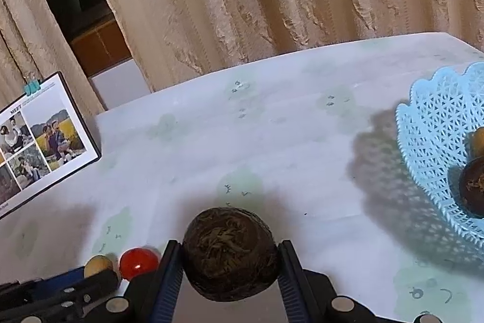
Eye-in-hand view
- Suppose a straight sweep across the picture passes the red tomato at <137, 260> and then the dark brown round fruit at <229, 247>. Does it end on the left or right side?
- right
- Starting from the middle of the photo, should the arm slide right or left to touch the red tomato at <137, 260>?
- left
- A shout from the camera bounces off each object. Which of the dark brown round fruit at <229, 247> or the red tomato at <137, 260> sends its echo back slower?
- the red tomato
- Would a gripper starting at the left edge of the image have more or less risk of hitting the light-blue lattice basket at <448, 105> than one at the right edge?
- less
